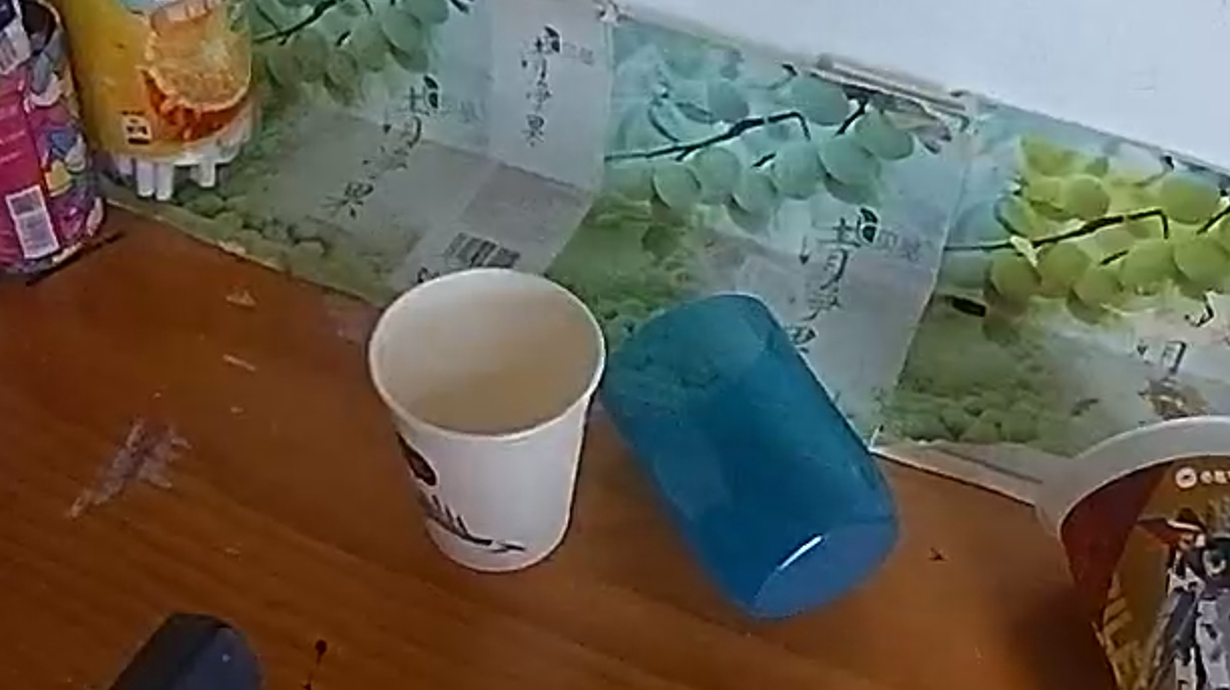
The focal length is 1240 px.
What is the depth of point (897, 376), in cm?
49.9
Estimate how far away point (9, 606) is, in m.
0.360
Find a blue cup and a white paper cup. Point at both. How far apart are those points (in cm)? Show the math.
Blue cup: at (777, 500), depth ≈ 38.4 cm
White paper cup: at (486, 364), depth ≈ 38.8 cm
Difference in the image plane ≈ 10.2 cm
Depth difference = 38.8 - 38.4 = 0.4 cm
Distance = sqrt(difference in the image plane^2 + depth difference^2) = sqrt(10.2^2 + 0.4^2) = 10.2 cm
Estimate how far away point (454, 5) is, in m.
0.524
